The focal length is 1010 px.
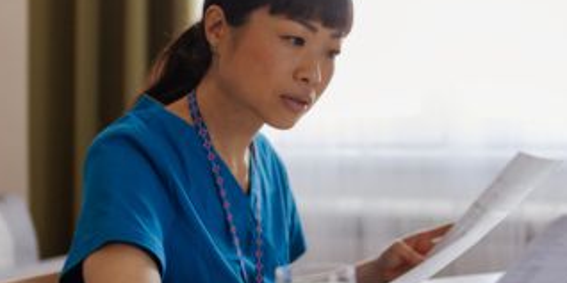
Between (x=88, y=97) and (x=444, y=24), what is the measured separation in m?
1.10

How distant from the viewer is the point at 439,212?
2851mm

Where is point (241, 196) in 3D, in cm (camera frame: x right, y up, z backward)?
(-5, -7, -130)

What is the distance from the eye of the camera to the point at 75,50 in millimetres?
3166

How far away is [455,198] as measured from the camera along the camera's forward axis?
9.30 ft

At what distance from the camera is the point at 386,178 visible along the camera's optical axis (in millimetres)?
2901

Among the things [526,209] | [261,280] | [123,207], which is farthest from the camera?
[526,209]

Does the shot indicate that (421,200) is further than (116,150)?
Yes

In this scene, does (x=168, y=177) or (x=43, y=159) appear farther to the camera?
(x=43, y=159)

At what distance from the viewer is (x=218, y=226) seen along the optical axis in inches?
49.7

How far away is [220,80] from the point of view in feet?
4.36

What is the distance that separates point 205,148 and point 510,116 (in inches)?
65.1

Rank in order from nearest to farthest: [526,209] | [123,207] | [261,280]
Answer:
[123,207] < [261,280] < [526,209]

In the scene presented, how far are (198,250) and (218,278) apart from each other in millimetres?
42

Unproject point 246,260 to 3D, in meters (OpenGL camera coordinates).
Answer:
(-0.05, -0.15, -1.28)

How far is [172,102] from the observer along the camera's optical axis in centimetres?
140

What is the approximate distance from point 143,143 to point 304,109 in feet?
0.76

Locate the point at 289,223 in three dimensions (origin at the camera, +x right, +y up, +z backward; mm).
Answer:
(10, -127, -1555)

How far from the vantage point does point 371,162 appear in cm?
291

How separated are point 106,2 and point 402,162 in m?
1.05

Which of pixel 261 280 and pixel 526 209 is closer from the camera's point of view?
pixel 261 280

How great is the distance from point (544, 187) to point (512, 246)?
189 millimetres

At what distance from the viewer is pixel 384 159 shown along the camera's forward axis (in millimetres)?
2898
